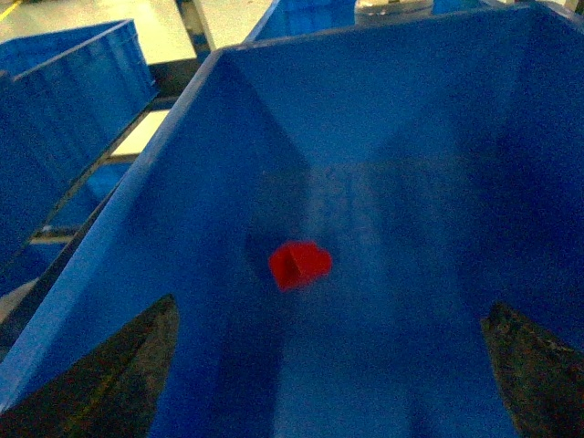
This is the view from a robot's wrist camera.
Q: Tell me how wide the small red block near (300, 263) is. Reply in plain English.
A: Something like 2.4 inches.
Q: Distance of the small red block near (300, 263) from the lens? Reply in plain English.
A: It's roughly 14.4 inches from the lens.
